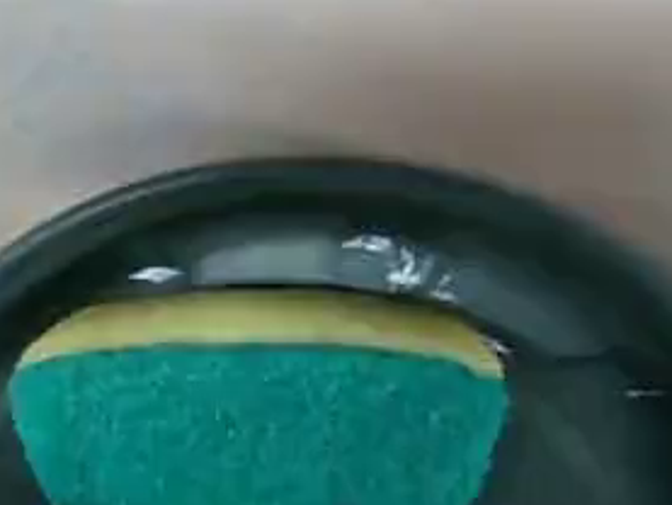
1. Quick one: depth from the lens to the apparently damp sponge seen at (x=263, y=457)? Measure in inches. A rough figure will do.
Somewhere near 5 inches.
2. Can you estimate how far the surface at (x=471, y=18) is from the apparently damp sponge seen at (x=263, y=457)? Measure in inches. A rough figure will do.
3 inches
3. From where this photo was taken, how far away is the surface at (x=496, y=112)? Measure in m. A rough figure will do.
The depth is 0.15 meters.
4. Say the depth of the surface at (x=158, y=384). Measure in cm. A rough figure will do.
About 12 centimeters.
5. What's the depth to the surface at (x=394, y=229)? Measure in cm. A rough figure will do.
That's 15 centimeters.
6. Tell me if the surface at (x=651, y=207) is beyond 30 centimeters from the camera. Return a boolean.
False
